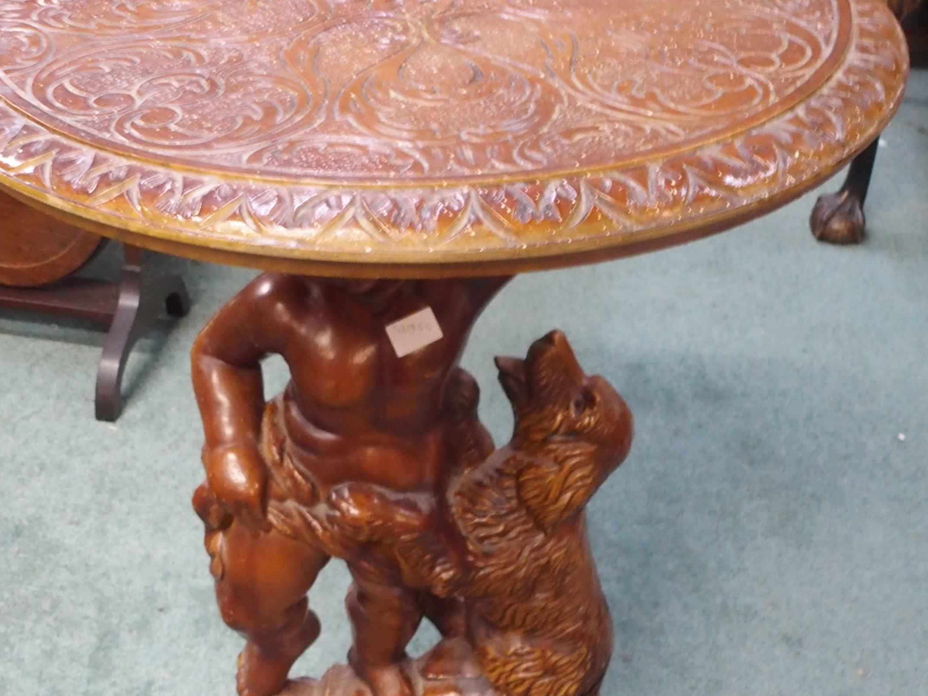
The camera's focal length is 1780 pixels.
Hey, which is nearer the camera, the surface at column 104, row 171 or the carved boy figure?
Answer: Weighing the surface at column 104, row 171 against the carved boy figure for camera distance, the nearer is the surface at column 104, row 171.
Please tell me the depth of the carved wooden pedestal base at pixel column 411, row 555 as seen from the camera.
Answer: The estimated depth of the carved wooden pedestal base at pixel column 411, row 555 from the camera is 130 cm.
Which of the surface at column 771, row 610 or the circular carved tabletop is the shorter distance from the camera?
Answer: Depth-wise, of the surface at column 771, row 610 and the circular carved tabletop, the nearer is the circular carved tabletop.
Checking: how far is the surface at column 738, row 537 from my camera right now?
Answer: The surface at column 738, row 537 lies at roughly 179 cm from the camera.
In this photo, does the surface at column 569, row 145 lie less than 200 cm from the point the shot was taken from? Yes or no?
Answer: yes
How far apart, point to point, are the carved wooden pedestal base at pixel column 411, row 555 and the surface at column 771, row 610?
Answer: The Euclidean distance from the carved wooden pedestal base at pixel column 411, row 555 to the surface at column 771, row 610 measures 53 cm.
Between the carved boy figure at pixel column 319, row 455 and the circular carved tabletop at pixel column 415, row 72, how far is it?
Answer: The carved boy figure at pixel column 319, row 455 lies at a distance from the circular carved tabletop at pixel column 415, row 72 of about 30 cm.
